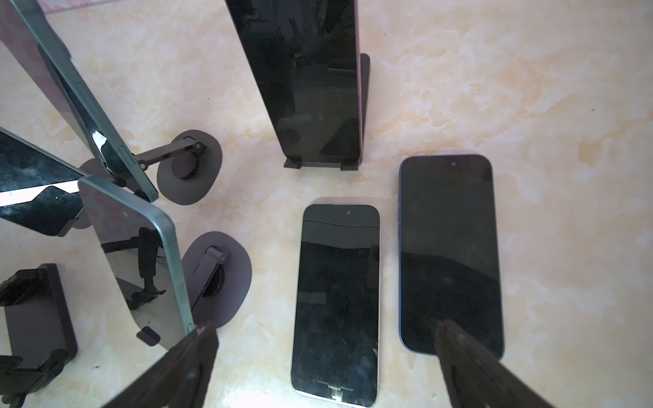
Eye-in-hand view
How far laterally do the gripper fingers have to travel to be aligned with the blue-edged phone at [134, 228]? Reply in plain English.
Estimate: 10.4 centimeters left.
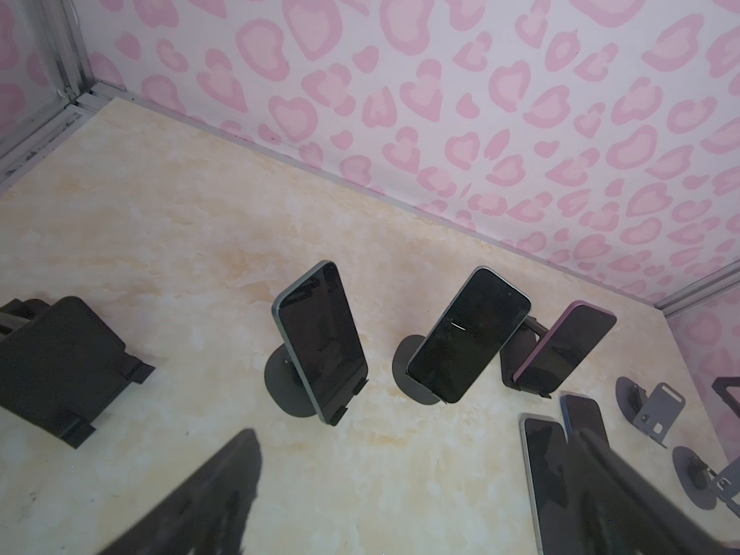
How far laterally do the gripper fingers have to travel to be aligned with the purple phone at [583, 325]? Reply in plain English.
Estimate: 22.0 centimeters right.
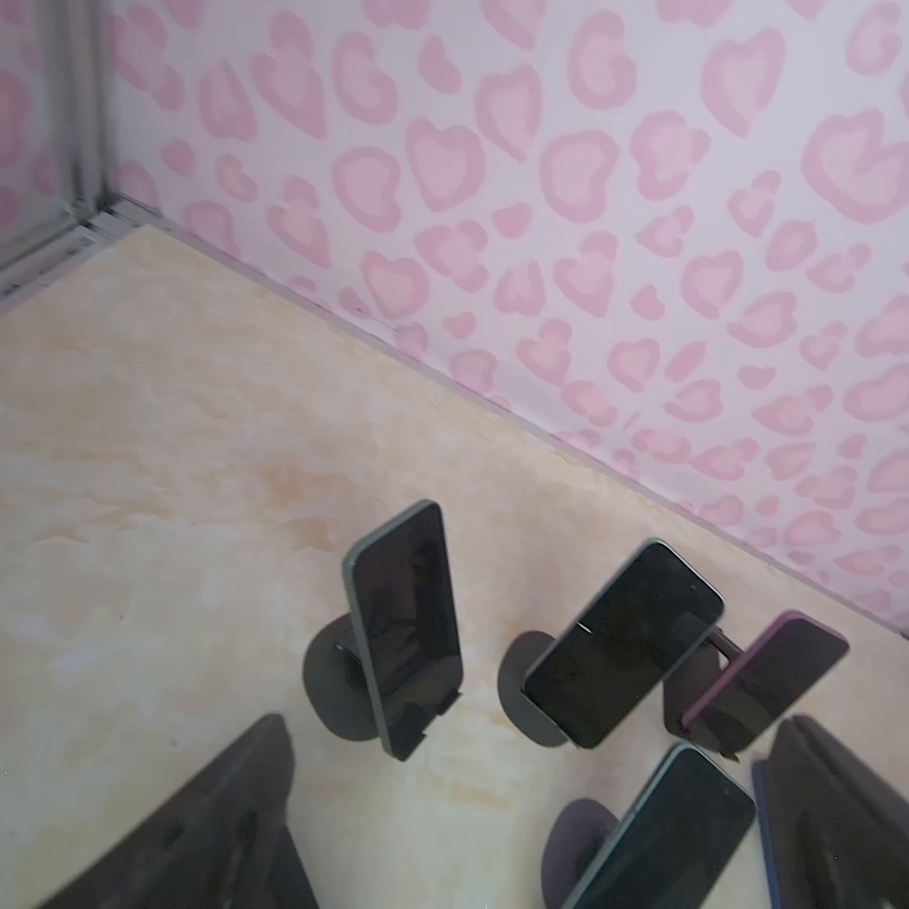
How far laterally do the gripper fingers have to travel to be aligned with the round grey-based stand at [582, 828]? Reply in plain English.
Estimate: 4.2 centimeters right.
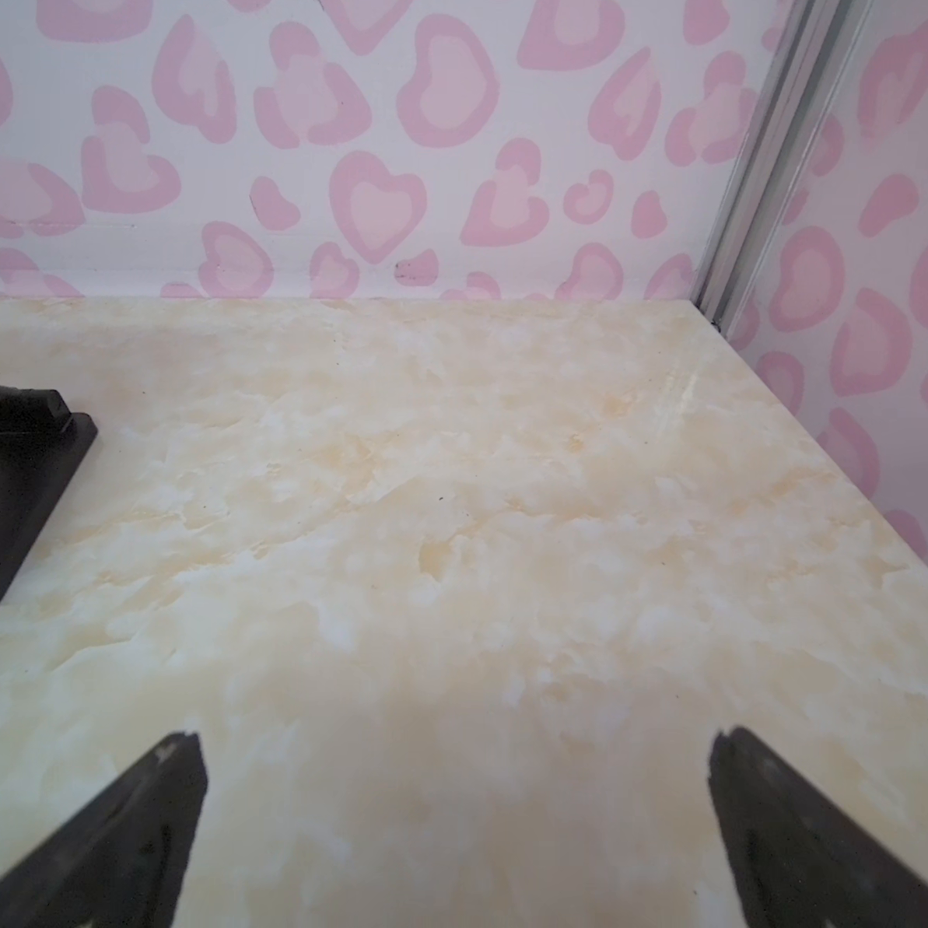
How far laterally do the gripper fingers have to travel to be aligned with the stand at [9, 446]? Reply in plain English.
Estimate: 21.9 centimeters left.
